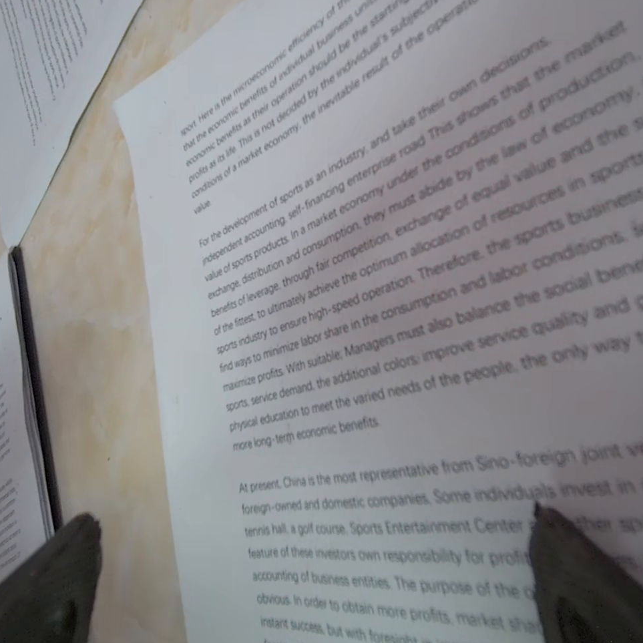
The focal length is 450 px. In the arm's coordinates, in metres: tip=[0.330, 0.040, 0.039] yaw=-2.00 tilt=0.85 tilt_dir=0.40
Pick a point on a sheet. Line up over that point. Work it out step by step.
Sheet: at (547, 168)
Where the gripper would land: (388, 491)
Error right in the picture ≈ 0.041 m
Error up in the picture ≈ 0.075 m
Picture right, in the arm's axes = (cos(yaw), sin(yaw)) = (cos(-2.00), sin(-2.00)) = (-0.416, -0.909)
Picture up, in the arm's axes = (-sin(yaw), cos(yaw)) = (0.909, -0.416)
Move = error right × picture right + error up × picture up = 0.041 × (-0.416, -0.909) + 0.075 × (0.909, -0.416) = (0.051, -0.068) m
Target = tip + move = (0.330, 0.040) + (0.051, -0.068) = (0.381, -0.028) m
Length of the move = √(0.051² + (-0.068)²) = 0.085 m
Already lined up (within 0.02 m)? 0.085 ≥ 0.02, so no
